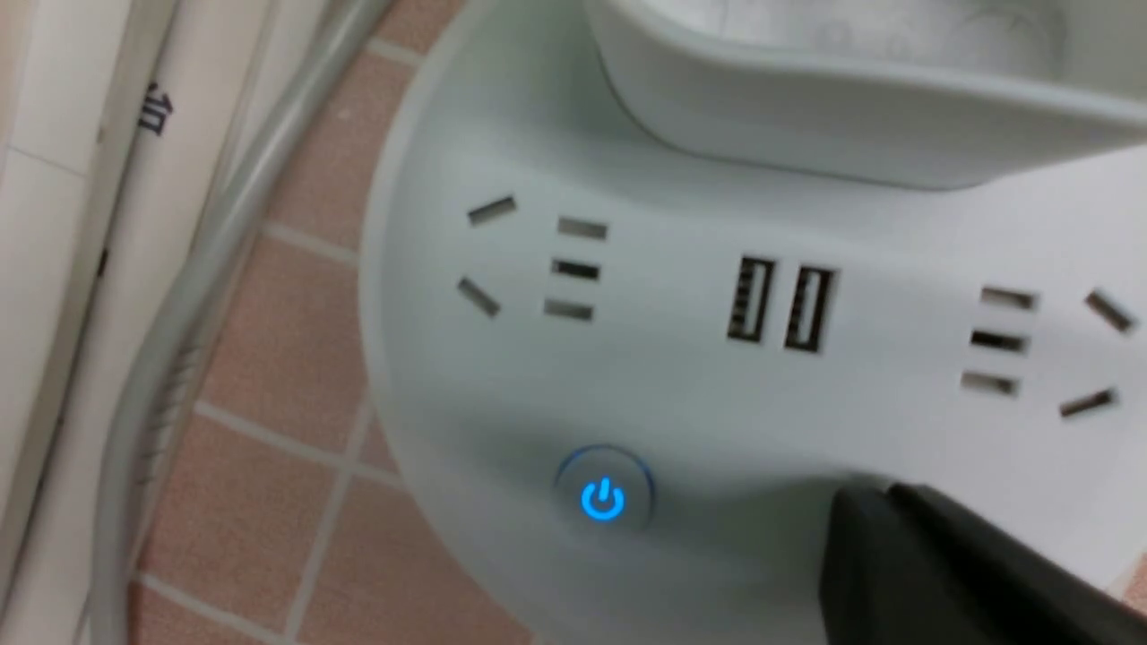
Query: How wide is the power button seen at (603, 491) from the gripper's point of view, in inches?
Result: ~0.6in
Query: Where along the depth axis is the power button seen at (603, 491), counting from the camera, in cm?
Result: ~12.6cm
